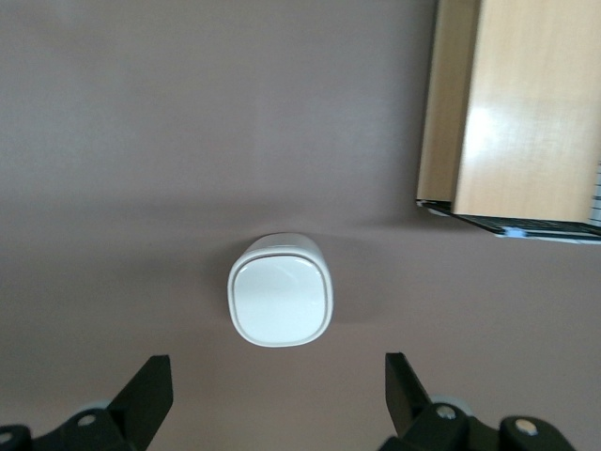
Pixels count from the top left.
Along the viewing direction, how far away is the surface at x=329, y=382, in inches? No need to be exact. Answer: 25
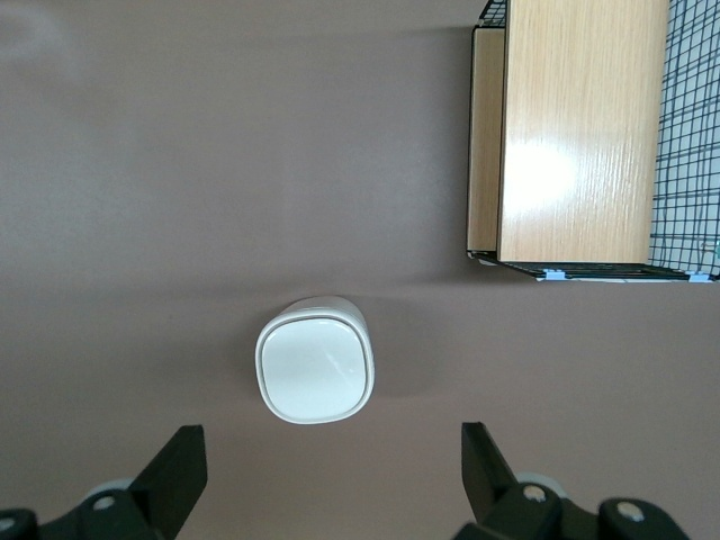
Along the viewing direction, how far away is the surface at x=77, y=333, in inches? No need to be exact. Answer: 25
